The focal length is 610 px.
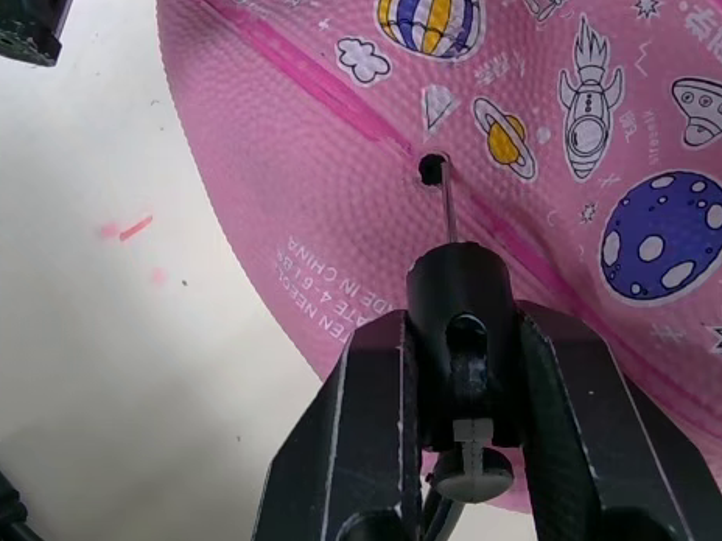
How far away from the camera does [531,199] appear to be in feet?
0.392

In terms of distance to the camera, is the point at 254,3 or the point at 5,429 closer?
the point at 254,3

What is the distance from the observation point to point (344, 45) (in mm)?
123

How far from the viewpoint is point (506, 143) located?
0.392 feet

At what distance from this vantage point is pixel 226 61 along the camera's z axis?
13.2 centimetres

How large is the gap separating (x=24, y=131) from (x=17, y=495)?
0.468 feet

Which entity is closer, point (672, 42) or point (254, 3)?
point (672, 42)

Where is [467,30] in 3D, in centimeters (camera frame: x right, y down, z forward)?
(2.1, -4.7, 12.0)

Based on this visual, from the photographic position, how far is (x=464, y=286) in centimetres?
9.1

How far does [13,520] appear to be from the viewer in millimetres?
196

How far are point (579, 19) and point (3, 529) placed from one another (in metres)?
0.215

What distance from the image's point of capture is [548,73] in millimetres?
117

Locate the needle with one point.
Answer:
(447, 219)

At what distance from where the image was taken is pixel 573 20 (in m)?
0.111

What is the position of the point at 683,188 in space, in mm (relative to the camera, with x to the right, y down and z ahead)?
(53, -13, 96)

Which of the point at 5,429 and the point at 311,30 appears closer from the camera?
the point at 311,30

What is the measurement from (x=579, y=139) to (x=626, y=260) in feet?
0.085

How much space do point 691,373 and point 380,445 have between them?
5.6 cm
